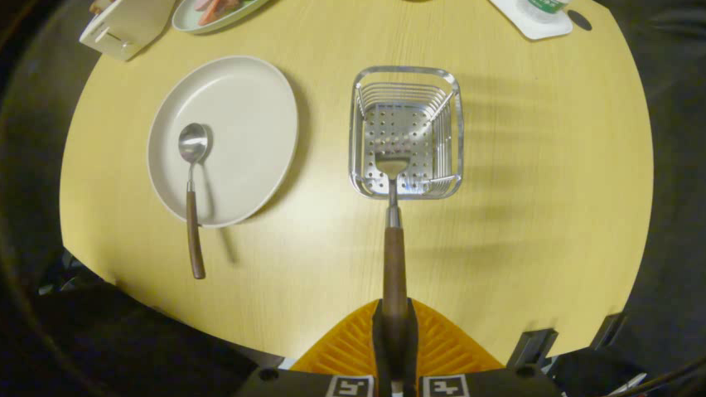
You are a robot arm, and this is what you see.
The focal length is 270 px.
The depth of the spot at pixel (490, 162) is 26.0 centimetres.
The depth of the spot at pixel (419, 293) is 26.6 centimetres.
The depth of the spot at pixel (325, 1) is 28.2 centimetres.
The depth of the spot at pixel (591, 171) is 24.5 centimetres.
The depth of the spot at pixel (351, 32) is 27.7 centimetres.
